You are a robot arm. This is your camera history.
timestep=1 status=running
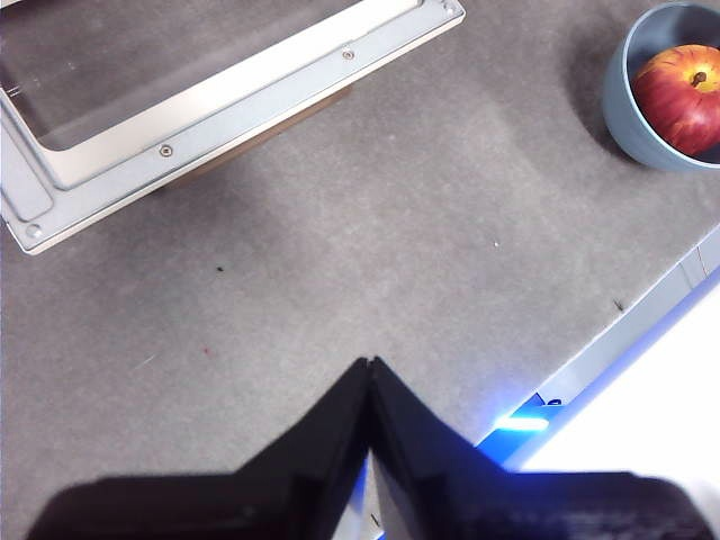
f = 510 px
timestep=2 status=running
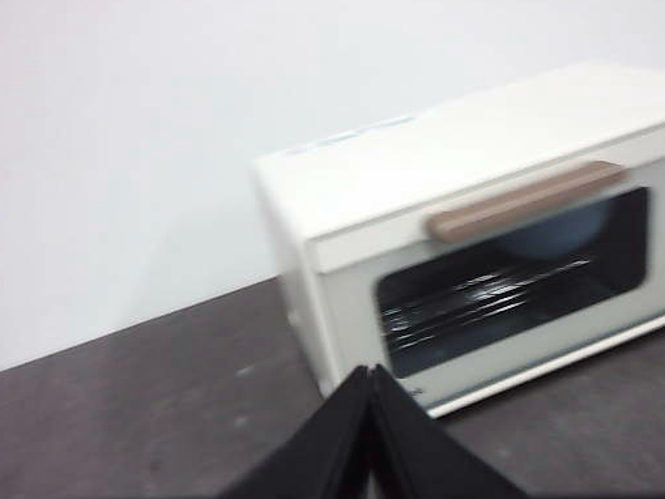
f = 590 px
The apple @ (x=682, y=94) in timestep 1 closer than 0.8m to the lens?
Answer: Yes.
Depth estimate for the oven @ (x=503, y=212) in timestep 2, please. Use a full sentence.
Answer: The camera's distance to the oven @ (x=503, y=212) in timestep 2 comes out to 0.365m.
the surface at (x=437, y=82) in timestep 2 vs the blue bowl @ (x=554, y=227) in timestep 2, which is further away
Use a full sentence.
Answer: Between the surface at (x=437, y=82) in timestep 2 and the blue bowl @ (x=554, y=227) in timestep 2, the more distant from the lens is the surface at (x=437, y=82) in timestep 2.
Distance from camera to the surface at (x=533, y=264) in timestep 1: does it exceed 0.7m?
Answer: No.
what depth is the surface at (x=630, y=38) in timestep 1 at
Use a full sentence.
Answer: Relative to the camera, the surface at (x=630, y=38) in timestep 1 sits at a depth of 0.345m.
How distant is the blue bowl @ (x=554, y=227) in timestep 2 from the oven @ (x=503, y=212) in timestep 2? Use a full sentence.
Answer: As the crow flies, the oven @ (x=503, y=212) in timestep 2 to the blue bowl @ (x=554, y=227) in timestep 2 is 0.074m.
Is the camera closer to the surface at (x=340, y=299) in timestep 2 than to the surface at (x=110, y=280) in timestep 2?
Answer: Yes.
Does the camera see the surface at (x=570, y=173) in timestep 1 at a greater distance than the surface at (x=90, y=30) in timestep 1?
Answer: Yes.
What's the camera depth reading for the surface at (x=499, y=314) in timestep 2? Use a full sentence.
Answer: The camera's distance to the surface at (x=499, y=314) in timestep 2 comes out to 0.436m.
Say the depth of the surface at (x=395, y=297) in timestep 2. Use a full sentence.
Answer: The surface at (x=395, y=297) in timestep 2 is at a depth of 0.402m.
